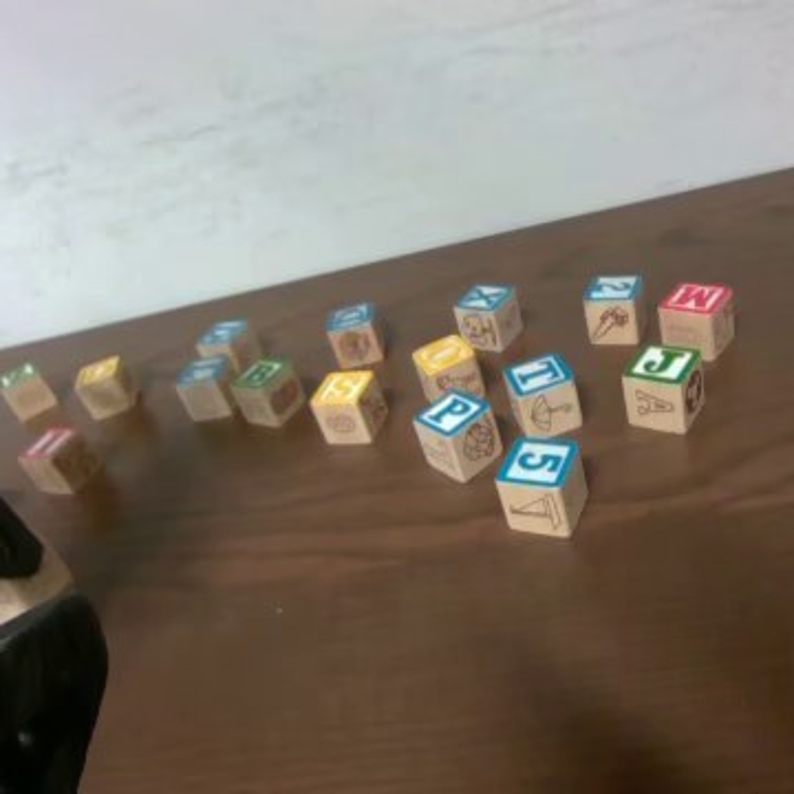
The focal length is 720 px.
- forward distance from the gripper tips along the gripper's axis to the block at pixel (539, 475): 189 millimetres
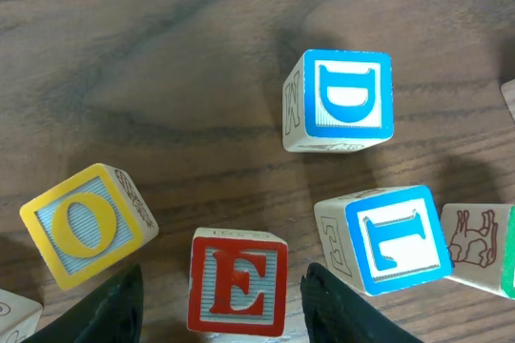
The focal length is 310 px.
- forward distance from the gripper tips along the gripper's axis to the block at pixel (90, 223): 7 millimetres
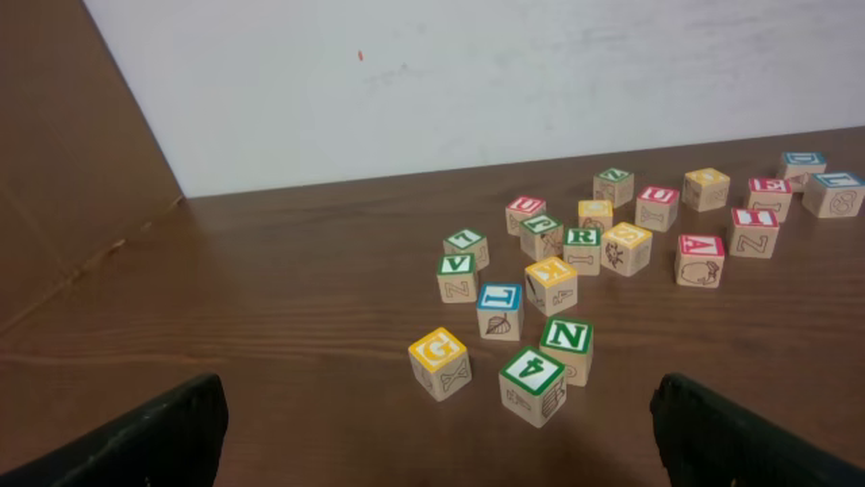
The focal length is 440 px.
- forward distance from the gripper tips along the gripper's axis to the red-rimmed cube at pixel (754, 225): 248 millimetres
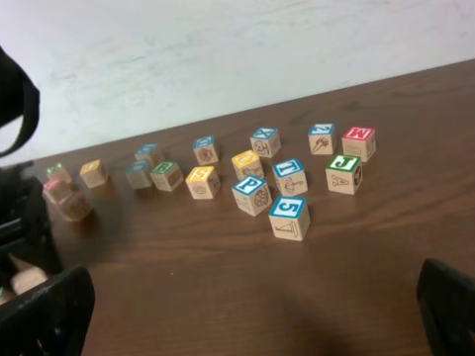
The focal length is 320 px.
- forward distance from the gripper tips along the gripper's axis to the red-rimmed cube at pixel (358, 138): 290 millimetres
